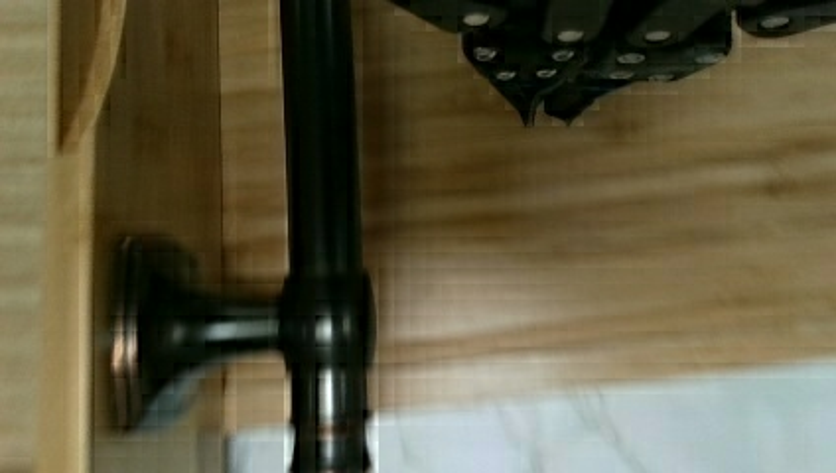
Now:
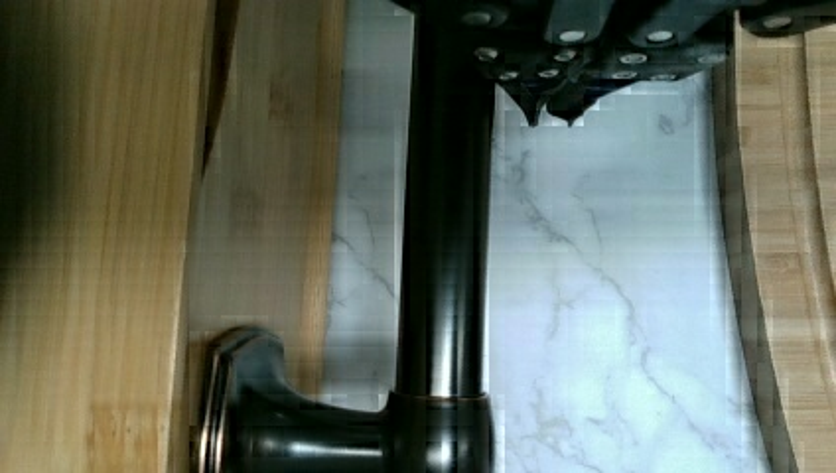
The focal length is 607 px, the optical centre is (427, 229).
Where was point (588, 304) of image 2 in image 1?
out of view
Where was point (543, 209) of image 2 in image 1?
out of view
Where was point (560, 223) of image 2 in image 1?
out of view
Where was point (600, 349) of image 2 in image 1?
out of view
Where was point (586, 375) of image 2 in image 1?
out of view
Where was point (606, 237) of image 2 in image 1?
out of view
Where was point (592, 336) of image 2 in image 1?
out of view
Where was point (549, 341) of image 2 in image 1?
out of view
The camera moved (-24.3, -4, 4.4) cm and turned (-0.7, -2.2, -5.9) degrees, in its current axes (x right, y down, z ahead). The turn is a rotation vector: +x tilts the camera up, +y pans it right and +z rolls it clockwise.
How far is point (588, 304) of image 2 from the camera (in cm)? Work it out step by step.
In image 1: out of view, so can't triangulate
Estimated depth ≈ 20.6 cm
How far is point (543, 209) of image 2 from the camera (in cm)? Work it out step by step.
In image 1: out of view, so can't triangulate
Estimated depth ≈ 21.0 cm
